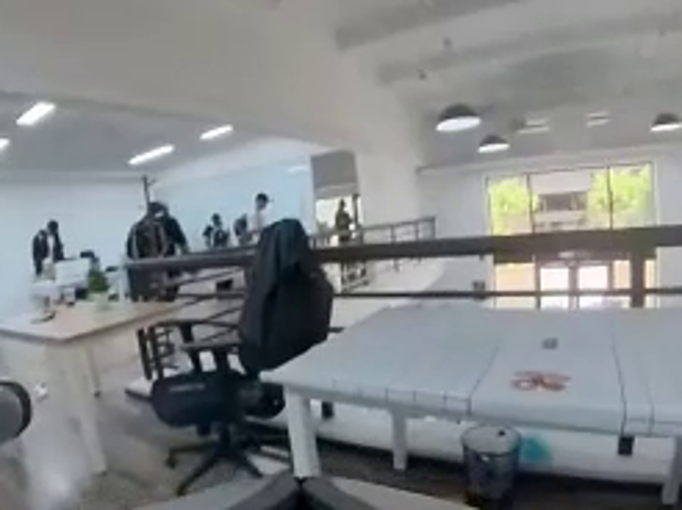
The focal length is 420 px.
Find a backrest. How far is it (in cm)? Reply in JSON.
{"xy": [286, 314], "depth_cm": 168.9}
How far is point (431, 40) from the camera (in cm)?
502.6
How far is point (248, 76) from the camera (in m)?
3.84
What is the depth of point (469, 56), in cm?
521.9
